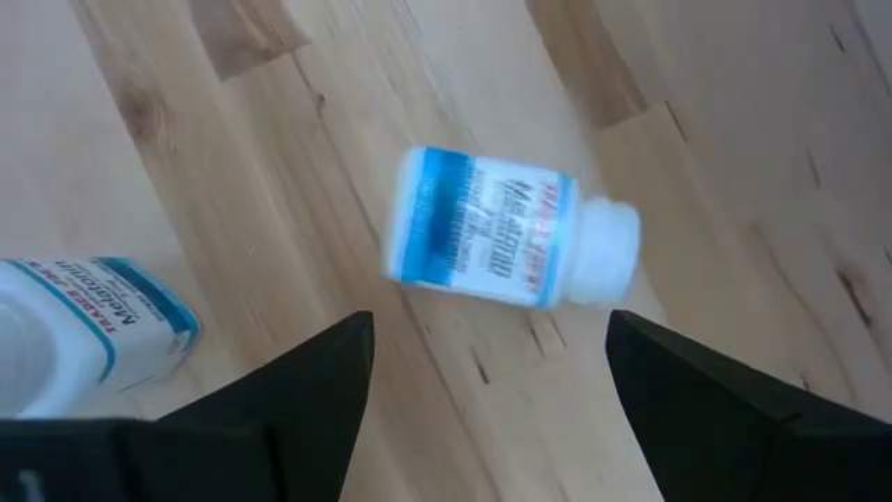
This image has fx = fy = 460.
For someone standing opposite the camera and facing it, is the white bottle at pixel (98, 326) to their right or left of the small bottle at pixel (496, 237)? Answer: right
Sliding a ruler held flat across the picture from its top edge downward, which of the white bottle at pixel (98, 326) or the small bottle at pixel (496, 237) does the ruler reach first? Answer: the small bottle
Suppose a grasp at the current spot misses the white bottle at pixel (98, 326). Seen from the camera, which side of the empty grasp is the white bottle at pixel (98, 326) on, left or right? Answer: left
